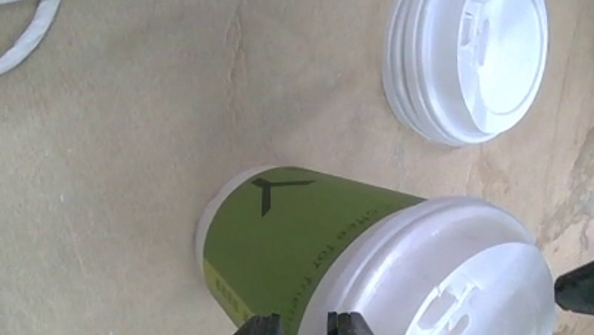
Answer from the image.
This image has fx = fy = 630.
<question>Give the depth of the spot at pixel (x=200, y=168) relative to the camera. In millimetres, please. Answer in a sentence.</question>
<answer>Looking through the camera, the spot at pixel (x=200, y=168) is about 247 mm away.</answer>
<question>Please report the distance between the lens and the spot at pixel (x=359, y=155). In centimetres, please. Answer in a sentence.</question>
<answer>The spot at pixel (x=359, y=155) sits 28.7 cm from the camera.</answer>
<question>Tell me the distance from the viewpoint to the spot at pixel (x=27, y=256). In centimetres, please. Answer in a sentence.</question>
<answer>The depth of the spot at pixel (x=27, y=256) is 22.1 cm.</answer>
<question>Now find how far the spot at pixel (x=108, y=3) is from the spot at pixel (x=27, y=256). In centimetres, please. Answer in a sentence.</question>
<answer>The Euclidean distance from the spot at pixel (x=27, y=256) to the spot at pixel (x=108, y=3) measures 9.0 cm.</answer>
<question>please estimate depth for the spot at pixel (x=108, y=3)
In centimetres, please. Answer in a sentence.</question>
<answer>The z-distance from the camera to the spot at pixel (x=108, y=3) is 21.7 cm.</answer>
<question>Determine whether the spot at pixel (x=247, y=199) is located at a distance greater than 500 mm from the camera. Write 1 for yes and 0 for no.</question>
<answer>0</answer>
